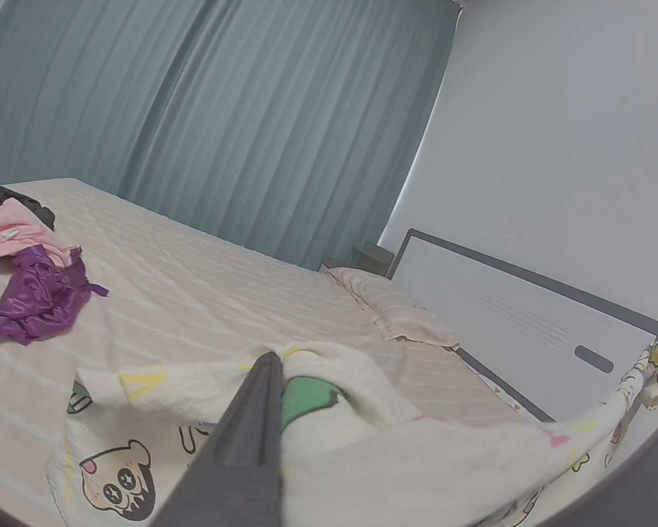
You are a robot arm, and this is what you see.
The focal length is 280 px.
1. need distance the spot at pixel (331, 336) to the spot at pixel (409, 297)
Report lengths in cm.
80.9 centimeters
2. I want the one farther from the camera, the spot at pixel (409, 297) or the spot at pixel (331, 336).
the spot at pixel (409, 297)
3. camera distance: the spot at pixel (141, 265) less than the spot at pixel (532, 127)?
yes
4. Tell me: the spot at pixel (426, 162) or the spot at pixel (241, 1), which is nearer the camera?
the spot at pixel (241, 1)
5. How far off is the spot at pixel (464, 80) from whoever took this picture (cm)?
161.6 centimeters
